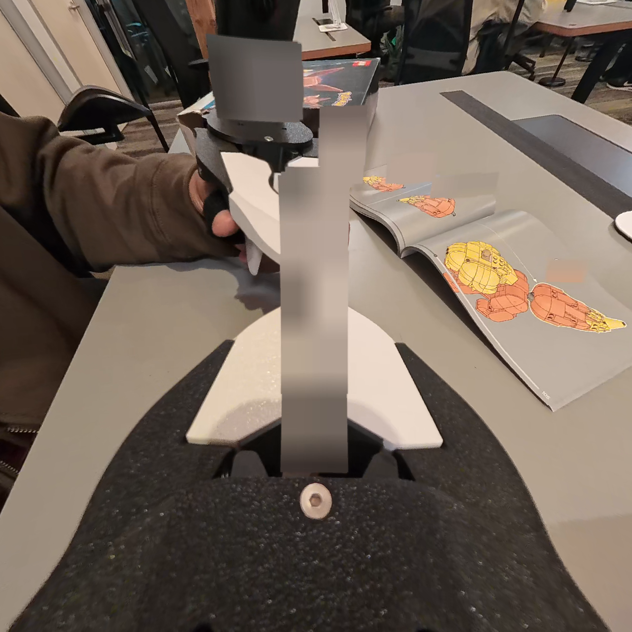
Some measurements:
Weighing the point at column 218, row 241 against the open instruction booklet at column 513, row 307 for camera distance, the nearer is the open instruction booklet at column 513, row 307.
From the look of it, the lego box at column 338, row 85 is 16.0 inches from the camera.
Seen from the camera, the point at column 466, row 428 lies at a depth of 2.7 inches.
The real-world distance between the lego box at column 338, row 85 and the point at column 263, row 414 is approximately 20.1 inches.
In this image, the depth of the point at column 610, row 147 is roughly 15.1 inches.
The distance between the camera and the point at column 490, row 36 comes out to 63.1 inches.
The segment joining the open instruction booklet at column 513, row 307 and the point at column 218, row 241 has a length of 11.1 inches.
